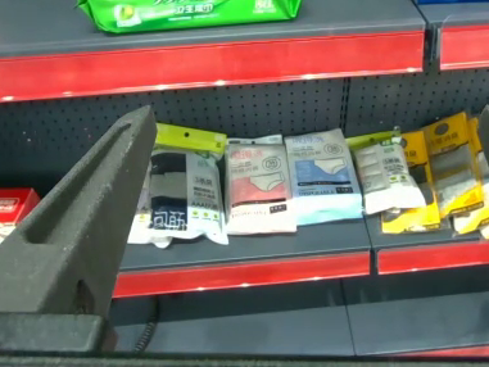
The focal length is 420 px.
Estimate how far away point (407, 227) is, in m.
0.728
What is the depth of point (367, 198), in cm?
73.4
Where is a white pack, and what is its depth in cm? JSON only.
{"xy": [259, 194], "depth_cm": 73.8}
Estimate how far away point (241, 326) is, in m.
1.006
